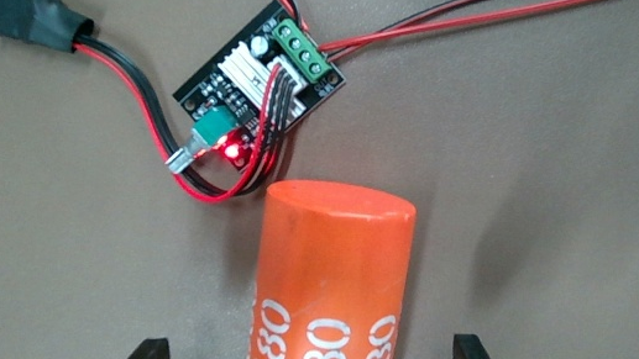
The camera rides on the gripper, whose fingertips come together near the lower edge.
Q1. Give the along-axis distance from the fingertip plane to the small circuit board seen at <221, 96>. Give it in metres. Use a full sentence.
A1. The small circuit board seen at <221, 96> lies ahead of the gripper tips, along the gripper axis, by 0.006 m.

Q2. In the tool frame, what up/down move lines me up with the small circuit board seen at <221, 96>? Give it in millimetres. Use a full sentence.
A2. In the tool frame, the vertical correction needed to align with the small circuit board seen at <221, 96> is 86 mm up.

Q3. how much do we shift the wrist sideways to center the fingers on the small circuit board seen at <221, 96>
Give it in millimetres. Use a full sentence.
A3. Laterally, the small circuit board seen at <221, 96> lies away from the gripper tips by 31 mm left.

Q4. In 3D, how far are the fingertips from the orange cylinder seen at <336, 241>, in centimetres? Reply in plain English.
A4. Straight-line range from the fingertips to the orange cylinder seen at <336, 241>: 6.0 cm.

